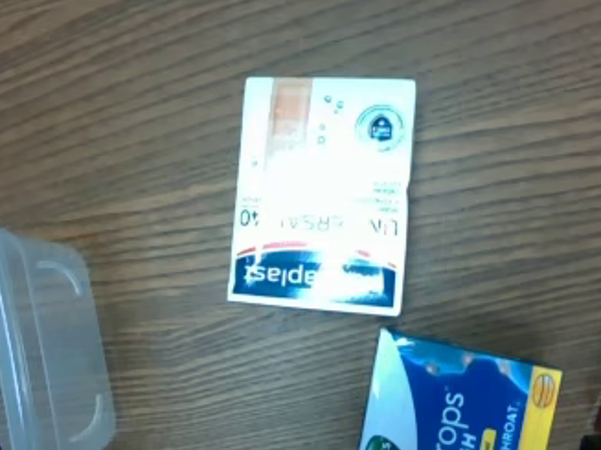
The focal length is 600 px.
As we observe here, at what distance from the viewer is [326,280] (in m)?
0.270

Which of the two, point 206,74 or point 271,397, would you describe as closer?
point 271,397

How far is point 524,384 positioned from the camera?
0.263 m

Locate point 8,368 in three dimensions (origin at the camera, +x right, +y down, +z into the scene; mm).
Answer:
(-106, 52, 210)

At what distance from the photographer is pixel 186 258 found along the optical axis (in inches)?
12.48

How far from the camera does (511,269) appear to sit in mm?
295

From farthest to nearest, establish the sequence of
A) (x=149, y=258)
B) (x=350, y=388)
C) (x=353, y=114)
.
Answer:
(x=149, y=258) > (x=350, y=388) > (x=353, y=114)

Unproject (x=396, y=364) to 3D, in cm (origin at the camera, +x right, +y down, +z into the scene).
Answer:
(4.3, 6.4, 27.0)

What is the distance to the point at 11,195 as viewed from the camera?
334 mm

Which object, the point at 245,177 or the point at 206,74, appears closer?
the point at 245,177

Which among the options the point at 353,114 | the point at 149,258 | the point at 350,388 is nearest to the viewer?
the point at 353,114

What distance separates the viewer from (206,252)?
0.316m

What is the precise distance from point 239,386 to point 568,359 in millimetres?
163

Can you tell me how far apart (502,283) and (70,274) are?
0.704ft

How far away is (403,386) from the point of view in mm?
268

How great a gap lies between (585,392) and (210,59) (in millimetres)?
254

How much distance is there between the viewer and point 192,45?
1.079 feet

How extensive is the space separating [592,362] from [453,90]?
14.9 centimetres

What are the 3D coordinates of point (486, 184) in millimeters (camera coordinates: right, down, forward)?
(92, -20, 301)

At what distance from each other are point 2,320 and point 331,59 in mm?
204

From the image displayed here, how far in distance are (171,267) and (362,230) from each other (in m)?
0.110

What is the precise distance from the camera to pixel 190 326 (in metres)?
0.313

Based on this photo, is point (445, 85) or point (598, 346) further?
point (445, 85)
